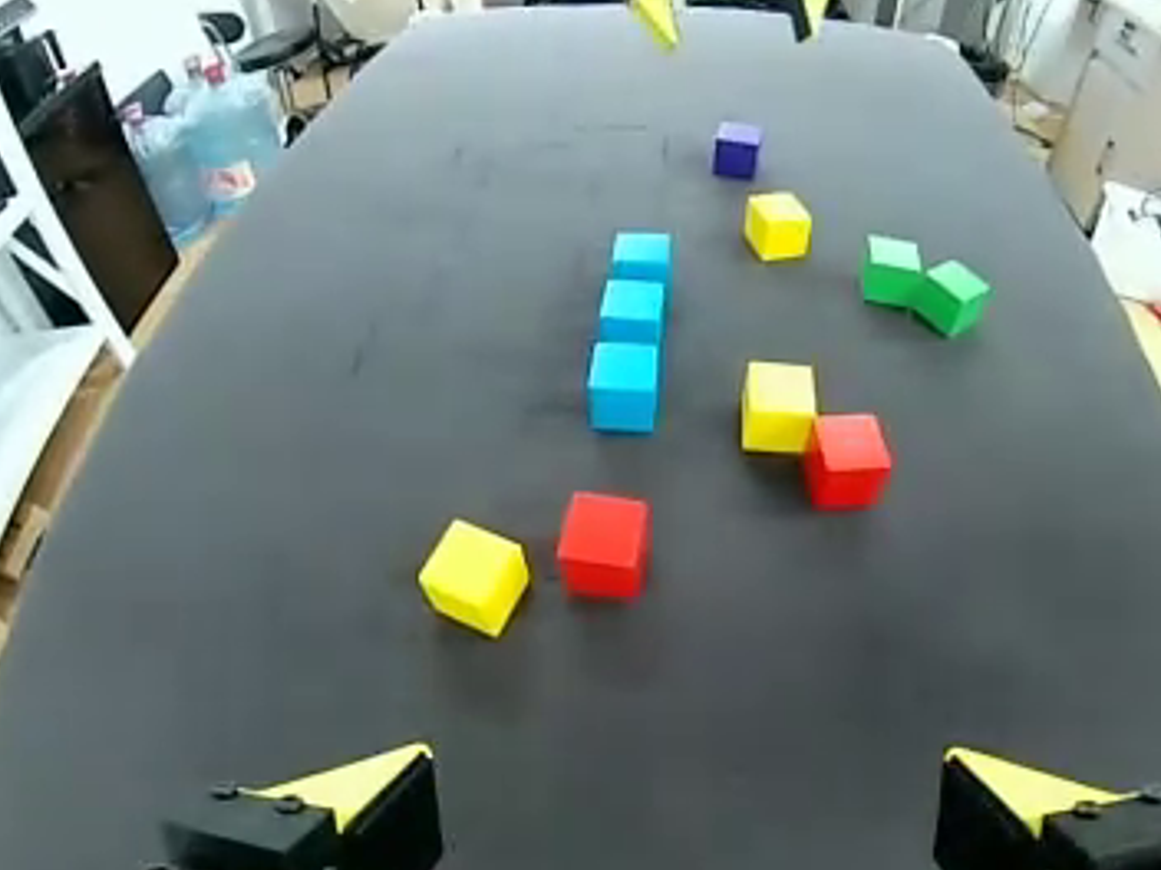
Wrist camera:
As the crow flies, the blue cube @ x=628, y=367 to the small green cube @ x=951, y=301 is 19.3 centimeters.
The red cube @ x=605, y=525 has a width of 3.3 centimeters.
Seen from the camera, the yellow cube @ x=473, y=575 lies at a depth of 25.5 centimeters.
